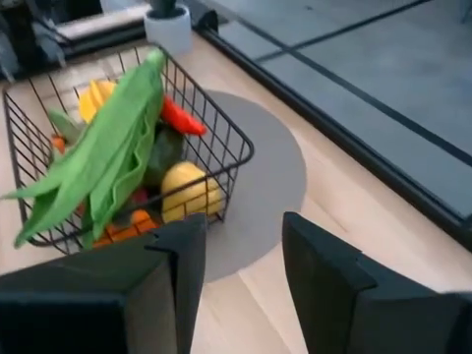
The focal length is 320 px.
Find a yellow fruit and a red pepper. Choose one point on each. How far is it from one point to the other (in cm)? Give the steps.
Yellow fruit: at (95, 94), depth ≈ 43.3 cm
Red pepper: at (177, 117), depth ≈ 42.5 cm
Gap across the image ≈ 11.7 cm
Depth gap = 43.3 − 42.5 = 0.8 cm
Total distance = √(gap across the image² + depth gap²) = √(11.7² + 0.8²) = 11.7 cm
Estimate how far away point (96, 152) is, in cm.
30.9
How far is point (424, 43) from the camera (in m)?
2.94
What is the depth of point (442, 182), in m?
1.82
